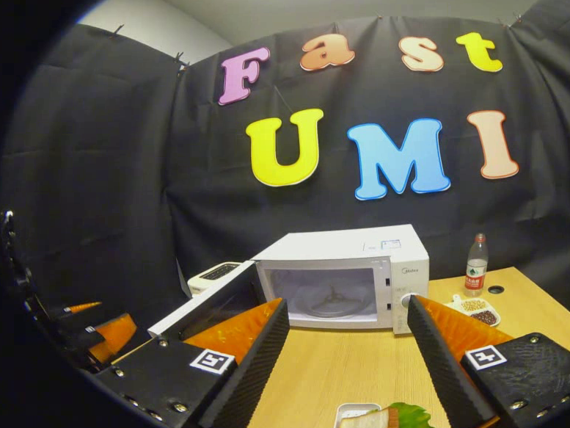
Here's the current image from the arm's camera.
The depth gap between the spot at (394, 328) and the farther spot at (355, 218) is 13.7 in.
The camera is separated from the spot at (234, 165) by 37.4 in.
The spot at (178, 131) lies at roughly 42.0 in from the camera.
